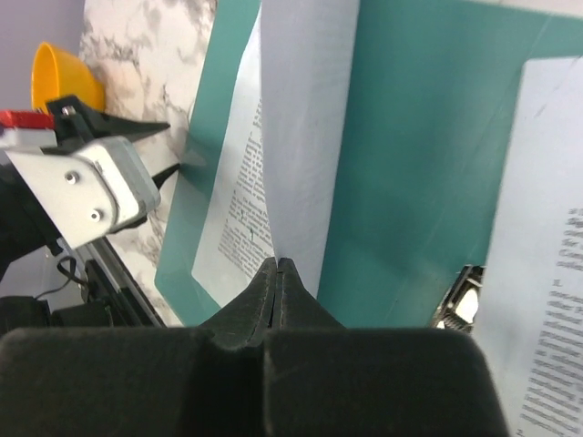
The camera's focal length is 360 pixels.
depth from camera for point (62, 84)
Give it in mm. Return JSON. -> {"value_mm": 385}
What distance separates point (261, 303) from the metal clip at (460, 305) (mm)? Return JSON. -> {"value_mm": 122}
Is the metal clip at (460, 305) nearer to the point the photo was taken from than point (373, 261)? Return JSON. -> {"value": true}
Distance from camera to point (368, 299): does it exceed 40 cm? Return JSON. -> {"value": false}
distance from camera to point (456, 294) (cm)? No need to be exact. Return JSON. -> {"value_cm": 18}
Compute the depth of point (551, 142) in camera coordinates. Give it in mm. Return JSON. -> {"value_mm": 147}
